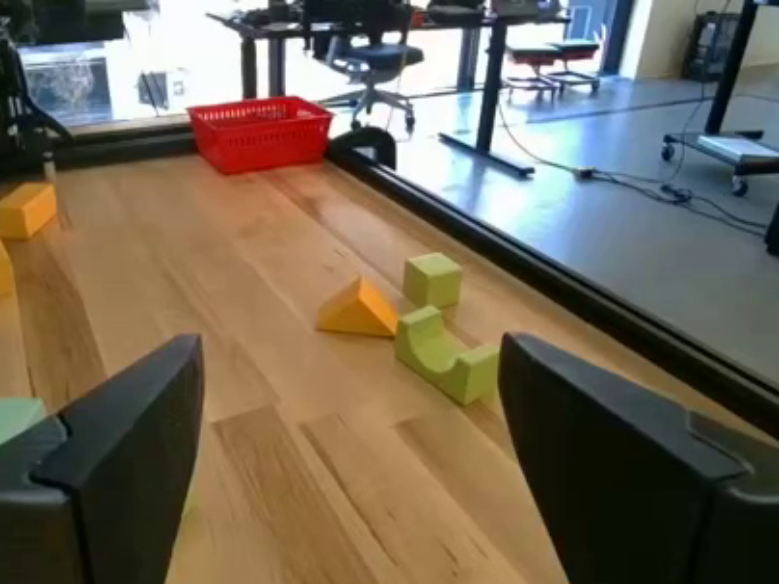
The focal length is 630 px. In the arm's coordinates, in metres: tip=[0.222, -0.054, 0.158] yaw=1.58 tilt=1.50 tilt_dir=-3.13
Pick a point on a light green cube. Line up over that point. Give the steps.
Light green cube: pixel (430, 270)
Where the gripper would land: below the image
Error right in the image ~ 0.084 m
Error up in the image ~ 0.310 m
Image right, in the arm's axes = (cos(yaw), sin(yaw)) = (cos(1.58), sin(1.58)) = (-0.009, 1.000)
Image up, in the arm's axes = (-sin(yaw), cos(yaw)) = (-1.000, -0.009)
Move = error right * image right + error up * image up = 0.084 * (-0.009, 1.000) + 0.310 * (-1.000, -0.009) = (-0.311, 0.081) m
Target = tip + move = (0.222, -0.054) + (-0.311, 0.081) = (-0.089, 0.027) m
Length of the move = sqrt((-0.311)**2 + 0.081**2) = 0.321 m
Lined up to begin with (within 0.02 m)? 0.321 >= 0.02, so no
